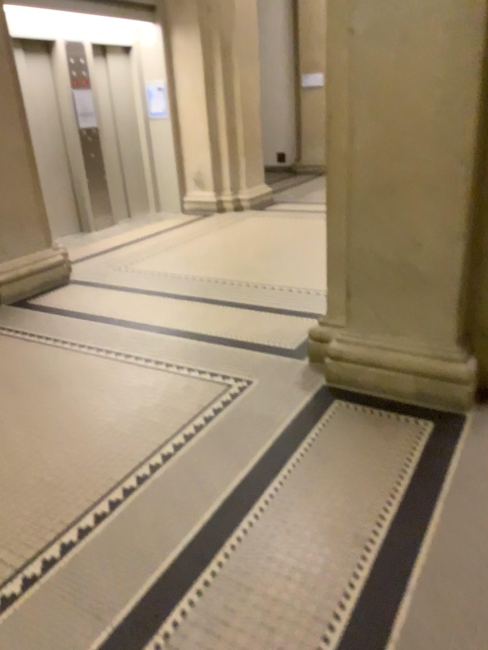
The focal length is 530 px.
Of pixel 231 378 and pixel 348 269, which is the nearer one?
pixel 348 269

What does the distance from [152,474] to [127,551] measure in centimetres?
40

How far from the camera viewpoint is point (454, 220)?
2.25m

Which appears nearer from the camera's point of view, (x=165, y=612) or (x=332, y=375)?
(x=165, y=612)

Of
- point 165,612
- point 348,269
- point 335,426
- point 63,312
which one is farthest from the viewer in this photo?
point 63,312

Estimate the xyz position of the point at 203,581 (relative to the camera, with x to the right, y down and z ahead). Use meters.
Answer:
(-0.12, 0.83, 1.66)

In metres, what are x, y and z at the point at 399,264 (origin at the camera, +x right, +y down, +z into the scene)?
(0.72, -0.25, 2.44)

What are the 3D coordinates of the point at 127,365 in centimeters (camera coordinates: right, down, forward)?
(-69, 28, 314)

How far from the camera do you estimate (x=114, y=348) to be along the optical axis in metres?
3.39

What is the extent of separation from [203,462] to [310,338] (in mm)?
1019

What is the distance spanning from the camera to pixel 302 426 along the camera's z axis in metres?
2.43

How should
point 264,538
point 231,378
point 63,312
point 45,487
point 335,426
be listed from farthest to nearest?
point 63,312
point 231,378
point 335,426
point 45,487
point 264,538

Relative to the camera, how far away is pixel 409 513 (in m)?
1.88

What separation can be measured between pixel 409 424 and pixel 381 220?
933 millimetres

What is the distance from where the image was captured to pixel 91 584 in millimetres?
1684

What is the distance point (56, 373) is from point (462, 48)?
260cm

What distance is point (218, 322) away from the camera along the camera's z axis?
3652 mm

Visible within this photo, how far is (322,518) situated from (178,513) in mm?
527

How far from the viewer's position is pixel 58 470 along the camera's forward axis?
2244 millimetres

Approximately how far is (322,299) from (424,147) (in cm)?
179

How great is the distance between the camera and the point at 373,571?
165cm

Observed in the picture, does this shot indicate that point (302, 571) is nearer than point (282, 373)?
Yes

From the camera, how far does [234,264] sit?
4922 millimetres
